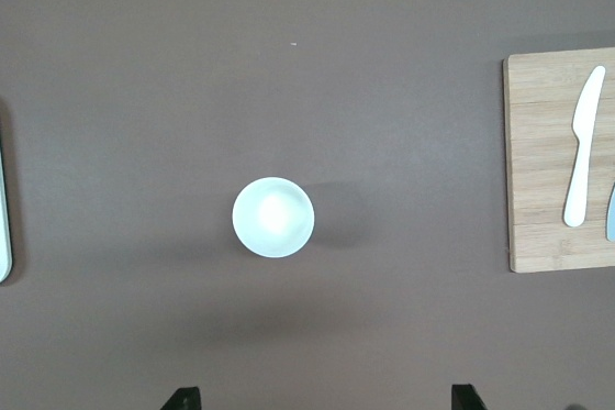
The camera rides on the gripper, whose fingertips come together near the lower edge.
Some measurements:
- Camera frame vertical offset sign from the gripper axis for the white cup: Up.
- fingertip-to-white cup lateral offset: 7.1 cm left.
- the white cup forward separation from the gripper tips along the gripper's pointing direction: 28.3 cm.
